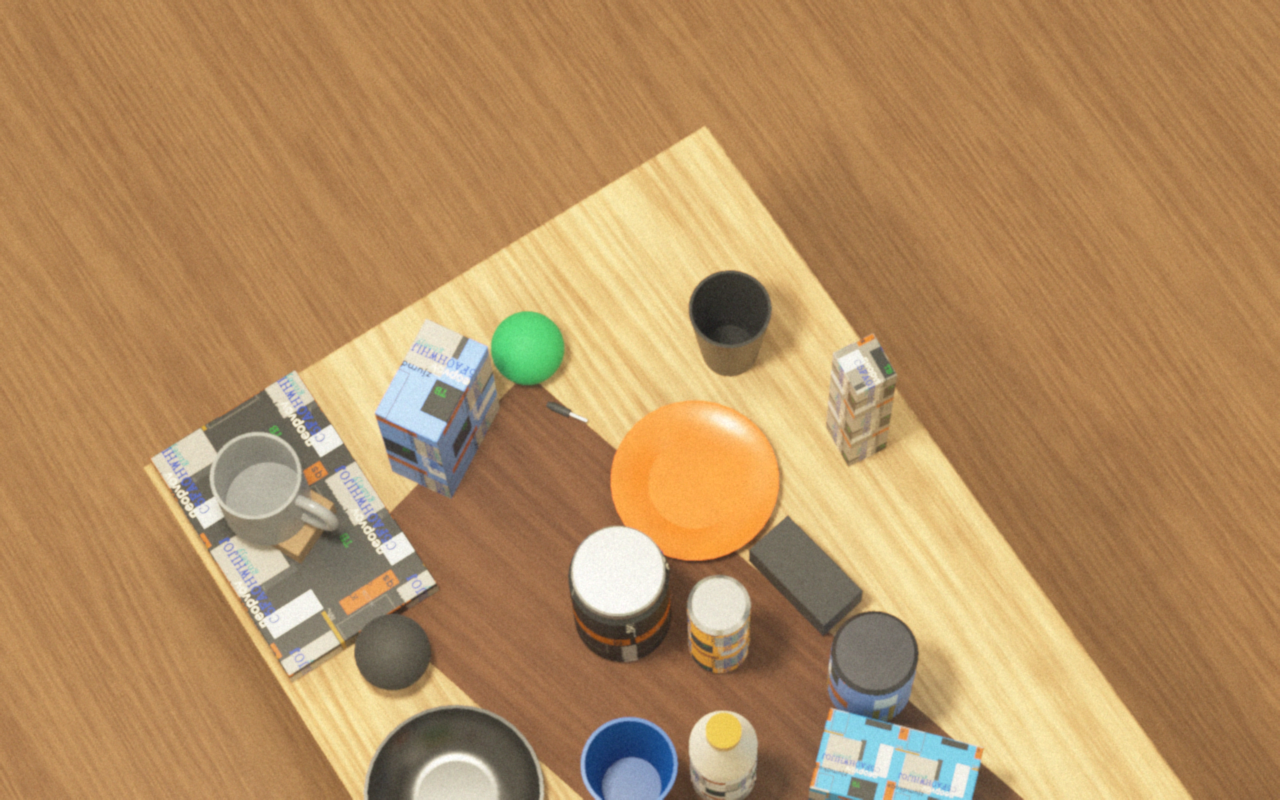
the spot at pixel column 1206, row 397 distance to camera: 11.8 feet
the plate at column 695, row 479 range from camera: 9.5 feet
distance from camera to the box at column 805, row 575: 9.3 feet
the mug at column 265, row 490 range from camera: 9.4 feet
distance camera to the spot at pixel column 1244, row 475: 11.7 feet
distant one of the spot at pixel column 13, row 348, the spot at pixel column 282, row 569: The spot at pixel column 13, row 348
